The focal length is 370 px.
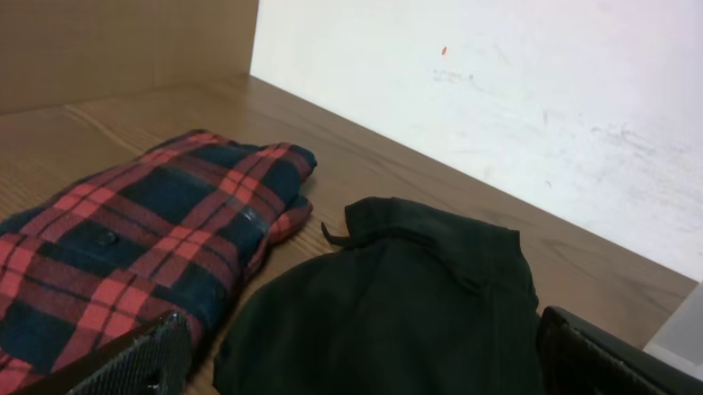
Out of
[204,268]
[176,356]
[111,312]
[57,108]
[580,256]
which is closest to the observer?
[176,356]

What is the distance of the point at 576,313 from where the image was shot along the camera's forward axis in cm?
38.6

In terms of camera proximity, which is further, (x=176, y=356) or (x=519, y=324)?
(x=519, y=324)

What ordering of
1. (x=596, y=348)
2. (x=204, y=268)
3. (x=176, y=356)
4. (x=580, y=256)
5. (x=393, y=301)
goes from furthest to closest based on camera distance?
(x=580, y=256) → (x=393, y=301) → (x=204, y=268) → (x=176, y=356) → (x=596, y=348)

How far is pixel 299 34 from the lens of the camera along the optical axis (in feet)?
2.156

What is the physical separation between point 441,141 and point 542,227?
208 millimetres

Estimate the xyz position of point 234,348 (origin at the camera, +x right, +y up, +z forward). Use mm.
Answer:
(-74, -95, 229)

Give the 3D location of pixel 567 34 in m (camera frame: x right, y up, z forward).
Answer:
(0.295, 0.223, 0.491)

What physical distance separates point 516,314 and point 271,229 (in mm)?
213

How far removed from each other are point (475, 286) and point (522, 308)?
0.135 feet

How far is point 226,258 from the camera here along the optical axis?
0.254 m

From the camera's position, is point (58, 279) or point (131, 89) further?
point (131, 89)

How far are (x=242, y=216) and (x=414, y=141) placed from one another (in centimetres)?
41.2

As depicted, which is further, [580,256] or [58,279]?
[580,256]

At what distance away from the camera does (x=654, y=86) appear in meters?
0.471

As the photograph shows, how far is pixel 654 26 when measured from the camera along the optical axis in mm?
450

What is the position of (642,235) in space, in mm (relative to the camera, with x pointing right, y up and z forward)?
(440, -57, 539)

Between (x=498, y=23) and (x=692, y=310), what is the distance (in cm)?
41.9

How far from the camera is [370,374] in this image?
21.3 centimetres

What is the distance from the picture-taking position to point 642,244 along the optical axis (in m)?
0.543

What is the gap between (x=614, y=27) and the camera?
0.467m

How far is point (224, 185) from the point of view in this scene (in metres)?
0.308

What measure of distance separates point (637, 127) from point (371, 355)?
1.663 feet
